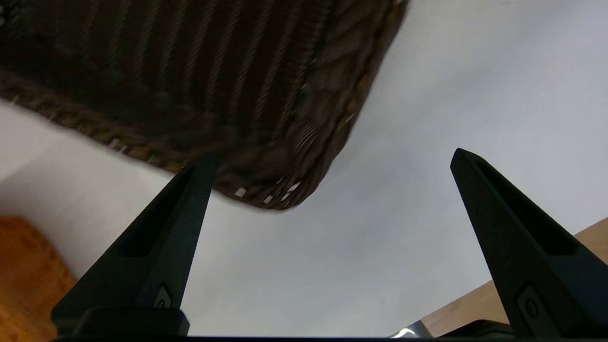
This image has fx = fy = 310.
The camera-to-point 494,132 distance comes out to 0.28 metres.
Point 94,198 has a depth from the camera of 0.27 metres.
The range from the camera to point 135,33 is 0.25 metres.
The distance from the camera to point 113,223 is 0.28 metres.
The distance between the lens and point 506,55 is 0.27 metres.
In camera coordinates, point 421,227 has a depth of 0.29 metres.
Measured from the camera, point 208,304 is 0.29 metres away.
